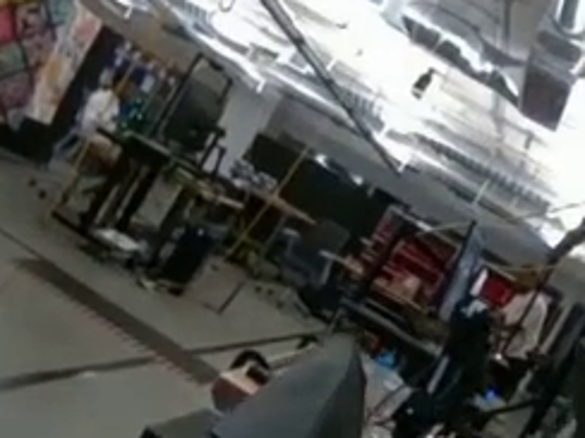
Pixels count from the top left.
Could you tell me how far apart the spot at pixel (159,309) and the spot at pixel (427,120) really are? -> It comes to 89.9 in.
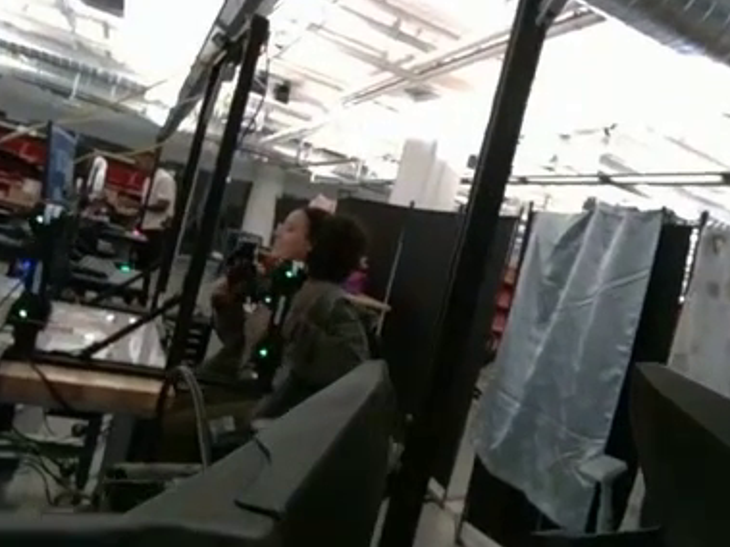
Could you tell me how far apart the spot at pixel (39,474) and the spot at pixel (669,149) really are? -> It comes to 166.1 in.
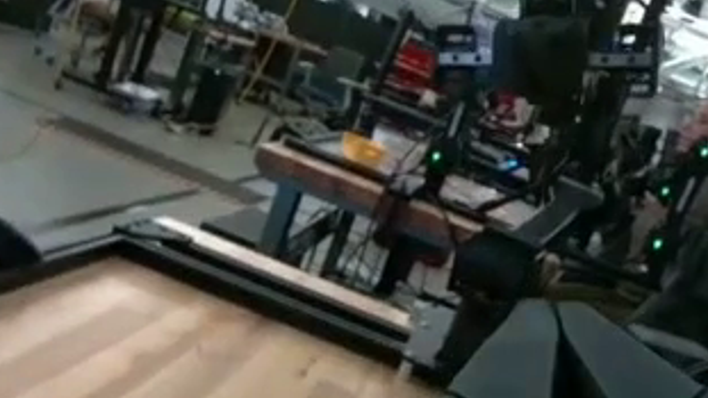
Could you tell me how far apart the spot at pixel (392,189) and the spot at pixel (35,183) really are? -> It comes to 100.1 in.
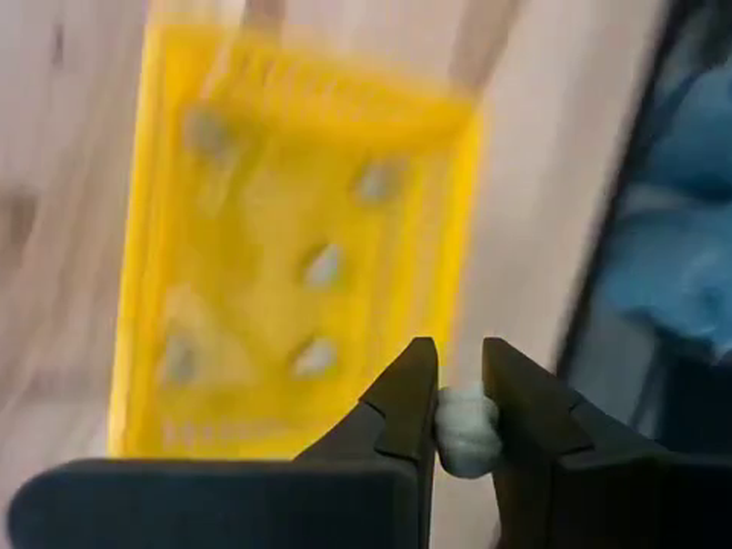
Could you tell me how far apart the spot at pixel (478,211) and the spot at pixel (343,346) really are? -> It comes to 4.1 in.
